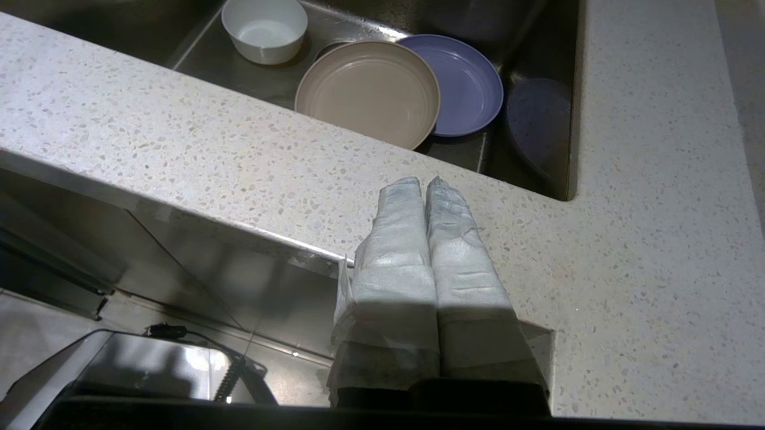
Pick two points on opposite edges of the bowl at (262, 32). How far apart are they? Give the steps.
Real span ~ 11.4 cm
Opposite edges: (228, 32), (304, 32)
Span in pixels = 304 - 228 = 76 px
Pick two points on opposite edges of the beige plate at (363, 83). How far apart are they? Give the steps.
Real span ~ 19.8 cm
Opposite edges: (312, 66), (438, 109)
Span in pixels = sqrt((438 - 312)**2 + (109 - 66)**2) = 133 px
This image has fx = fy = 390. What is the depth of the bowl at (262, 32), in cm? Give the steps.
Distance from the camera = focal length * real span / span in pixels = 390 * 11.4 / 76 = 58.5 cm
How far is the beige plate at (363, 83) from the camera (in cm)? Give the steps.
Distance from the camera = focal length * real span / span in pixels = 390 * 19.8 / 133 = 58.1 cm
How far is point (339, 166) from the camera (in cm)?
27.8
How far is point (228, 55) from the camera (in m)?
0.587
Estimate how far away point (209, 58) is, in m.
0.579
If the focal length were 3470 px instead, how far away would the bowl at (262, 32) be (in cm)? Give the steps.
Distance from the camera = focal length * real span / span in pixels = 3470 * 11.4 / 76 = 520.5 cm
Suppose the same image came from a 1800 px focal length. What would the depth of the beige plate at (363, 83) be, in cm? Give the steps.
Distance from the camera = focal length * real span / span in pixels = 1800 * 19.8 / 133 = 268.0 cm
